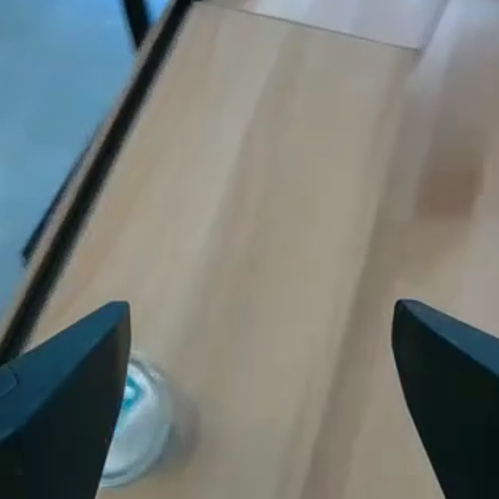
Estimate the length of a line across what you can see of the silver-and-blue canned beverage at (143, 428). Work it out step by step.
Physical size: about 4.0 cm
Opposite edges: (131, 481), (157, 371)
Apparent size = sqrt((157 - 131)^2 + (481 - 371)^2) = 113 px
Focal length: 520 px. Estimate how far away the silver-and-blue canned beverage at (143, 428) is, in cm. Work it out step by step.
Depth = focal length * physical size / apparent size = 520 * 4.0 / 113 = 18.4 cm
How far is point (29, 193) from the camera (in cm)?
137.9
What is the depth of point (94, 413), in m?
0.083
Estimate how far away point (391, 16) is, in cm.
49.5
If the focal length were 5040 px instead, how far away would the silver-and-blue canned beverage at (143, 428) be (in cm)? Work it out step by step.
Depth = focal length * physical size / apparent size = 5040 * 4.0 / 113 = 178.4 cm
